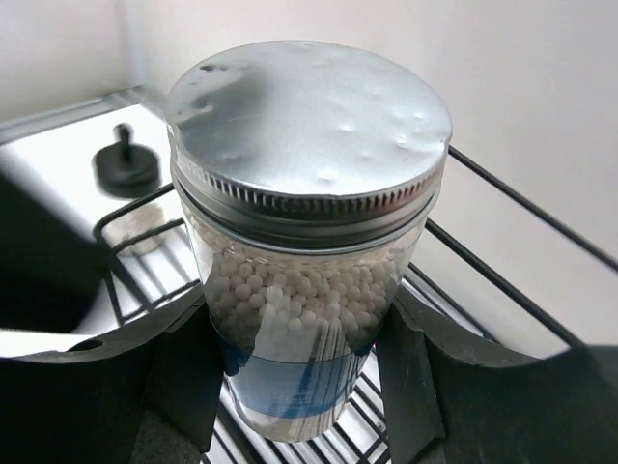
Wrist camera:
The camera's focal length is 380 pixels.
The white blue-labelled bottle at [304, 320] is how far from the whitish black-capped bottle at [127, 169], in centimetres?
33.5 centimetres
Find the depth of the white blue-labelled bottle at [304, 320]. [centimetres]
8.4 centimetres
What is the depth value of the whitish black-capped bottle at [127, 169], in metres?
0.358 metres
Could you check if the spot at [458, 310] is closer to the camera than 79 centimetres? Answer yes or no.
Yes
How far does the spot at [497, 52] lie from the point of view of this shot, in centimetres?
31.6 centimetres
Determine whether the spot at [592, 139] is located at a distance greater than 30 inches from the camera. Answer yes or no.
No
